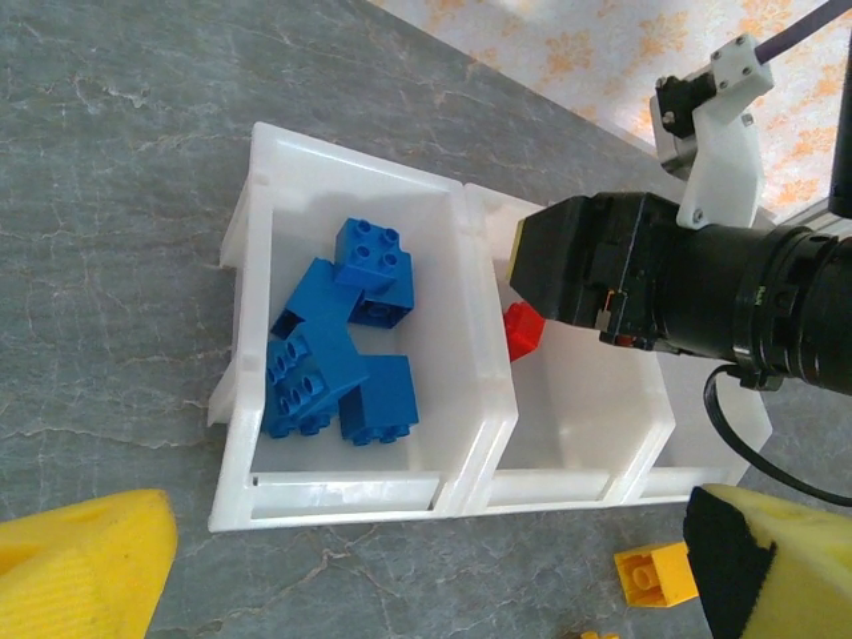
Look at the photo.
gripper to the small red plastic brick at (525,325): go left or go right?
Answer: Right.
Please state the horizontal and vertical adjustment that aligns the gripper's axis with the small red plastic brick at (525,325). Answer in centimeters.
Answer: Right 6.4 centimeters, then down 8.0 centimeters.
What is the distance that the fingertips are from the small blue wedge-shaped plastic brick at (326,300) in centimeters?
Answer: ~19.9 centimeters.
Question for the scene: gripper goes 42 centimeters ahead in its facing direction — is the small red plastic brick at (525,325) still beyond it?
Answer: No.
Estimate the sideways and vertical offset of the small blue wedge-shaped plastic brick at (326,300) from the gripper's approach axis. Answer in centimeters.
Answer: Left 5.4 centimeters, then down 4.0 centimeters.
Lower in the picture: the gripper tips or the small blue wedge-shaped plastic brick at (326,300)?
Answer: The gripper tips.
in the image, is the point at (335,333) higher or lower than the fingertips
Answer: Higher.
